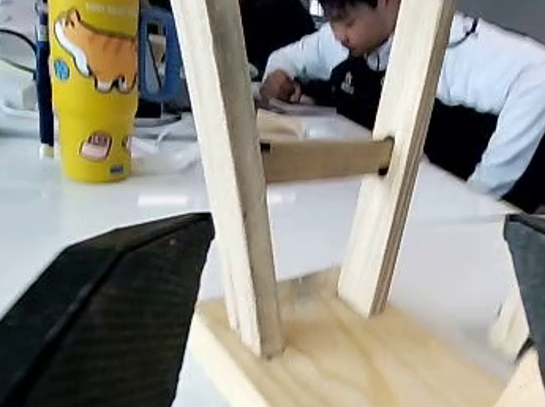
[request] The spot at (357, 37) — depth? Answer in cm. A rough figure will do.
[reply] That's 104 cm.
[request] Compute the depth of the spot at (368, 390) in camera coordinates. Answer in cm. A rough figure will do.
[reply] Depth: 26 cm.
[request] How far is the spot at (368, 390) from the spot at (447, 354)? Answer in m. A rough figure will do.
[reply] About 0.07 m, straight-line.
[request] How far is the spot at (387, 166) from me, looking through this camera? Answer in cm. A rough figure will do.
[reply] I'd estimate 30 cm.
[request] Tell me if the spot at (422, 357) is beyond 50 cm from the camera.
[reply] Nope
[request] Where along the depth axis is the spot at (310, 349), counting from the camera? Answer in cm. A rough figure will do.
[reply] 29 cm or so.
